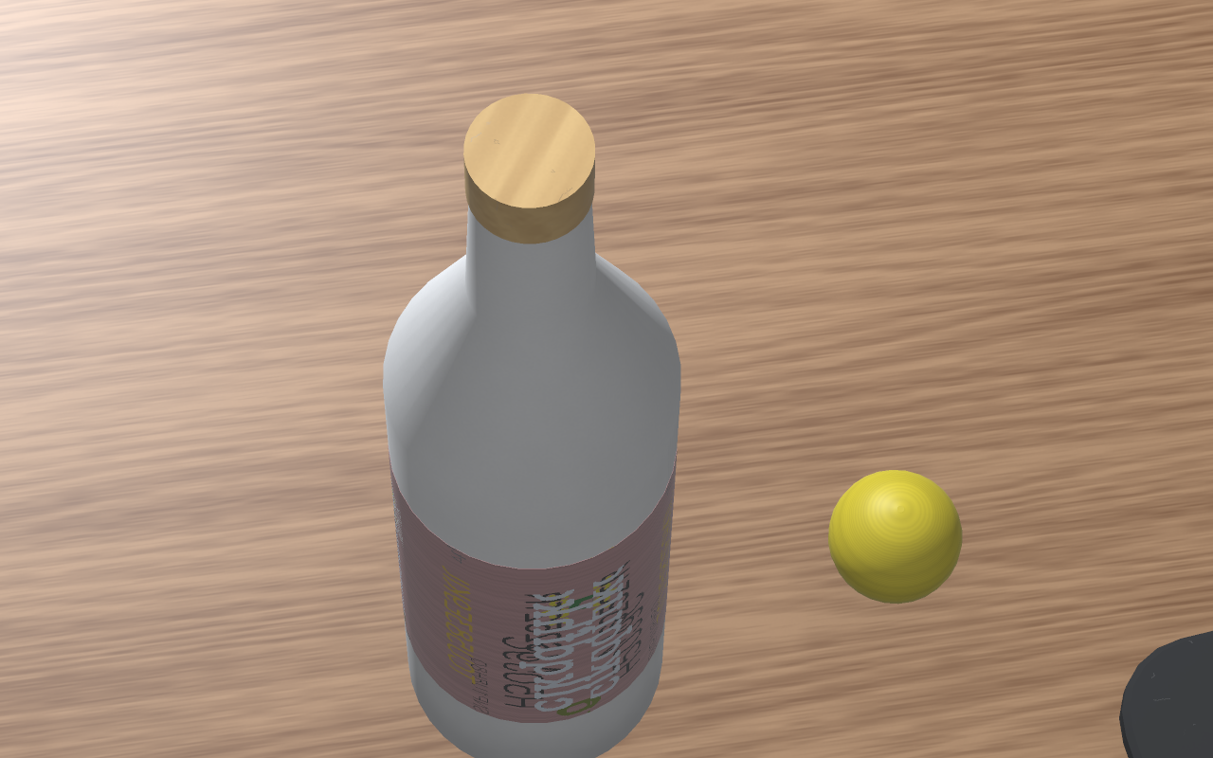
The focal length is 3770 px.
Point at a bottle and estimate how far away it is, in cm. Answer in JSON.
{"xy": [533, 459], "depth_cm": 93.1}
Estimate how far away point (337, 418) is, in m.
1.16
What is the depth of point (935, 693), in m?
1.12
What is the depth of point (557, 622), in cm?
100.8
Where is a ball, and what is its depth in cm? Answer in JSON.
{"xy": [895, 536], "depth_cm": 110.2}
